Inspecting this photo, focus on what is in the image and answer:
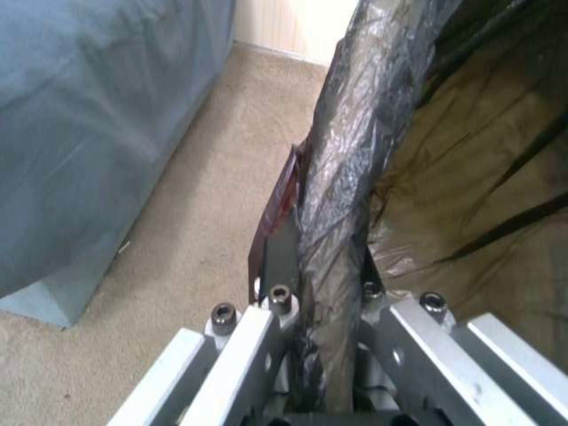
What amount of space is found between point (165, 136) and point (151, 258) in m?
0.20

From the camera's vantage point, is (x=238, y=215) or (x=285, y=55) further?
(x=285, y=55)

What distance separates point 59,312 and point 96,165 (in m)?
0.24

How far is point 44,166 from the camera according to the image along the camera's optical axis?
19.2 centimetres

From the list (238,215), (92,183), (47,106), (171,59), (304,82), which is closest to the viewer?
(47,106)

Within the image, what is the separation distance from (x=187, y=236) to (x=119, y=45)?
293 mm

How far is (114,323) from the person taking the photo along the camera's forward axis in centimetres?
41.6

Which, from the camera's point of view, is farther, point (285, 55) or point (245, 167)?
point (285, 55)

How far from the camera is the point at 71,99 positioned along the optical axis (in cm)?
20.8

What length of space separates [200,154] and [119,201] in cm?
35.6

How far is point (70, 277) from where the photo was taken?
375 millimetres

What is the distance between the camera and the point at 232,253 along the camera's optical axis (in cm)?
50.7

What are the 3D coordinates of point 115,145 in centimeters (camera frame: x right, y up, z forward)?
(-15.0, 4.8, 25.7)

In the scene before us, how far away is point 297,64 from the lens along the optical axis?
2.860 ft

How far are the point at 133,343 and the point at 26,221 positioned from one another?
259 millimetres

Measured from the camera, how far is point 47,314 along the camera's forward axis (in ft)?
1.26

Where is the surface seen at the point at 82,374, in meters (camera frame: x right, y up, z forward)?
(-0.266, -0.156, 0.378)

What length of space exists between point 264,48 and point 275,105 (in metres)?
0.23

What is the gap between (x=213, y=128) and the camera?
66.4cm

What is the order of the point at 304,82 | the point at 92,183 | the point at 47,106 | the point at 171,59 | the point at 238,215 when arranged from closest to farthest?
the point at 47,106 → the point at 92,183 → the point at 171,59 → the point at 238,215 → the point at 304,82

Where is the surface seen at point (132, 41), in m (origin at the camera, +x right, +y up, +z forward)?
(-0.144, 0.126, 0.272)

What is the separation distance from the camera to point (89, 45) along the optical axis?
22.5 cm

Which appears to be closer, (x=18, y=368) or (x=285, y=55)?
(x=18, y=368)
